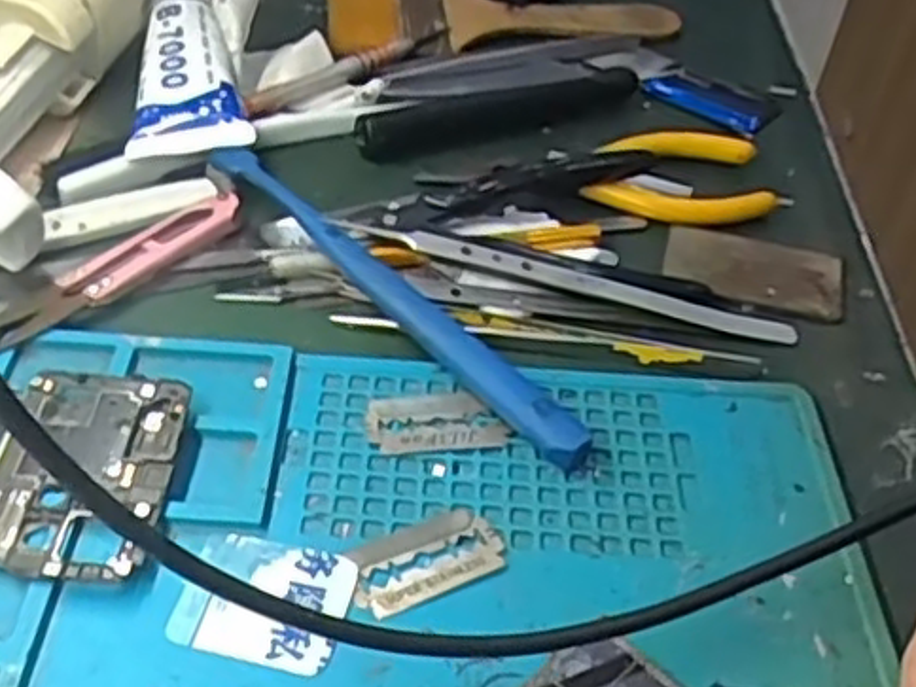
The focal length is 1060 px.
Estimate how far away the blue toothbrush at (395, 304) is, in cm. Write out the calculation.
Opposite edges: (225, 148), (586, 460)
True span across the line of sight ≈ 15.3 cm
Span in pixels = sqrt((586 - 225)^2 + (460 - 148)^2) = 477 px
Depth = focal length * true span / span in pixels = 1060 * 15.3 / 477 = 34.0 cm
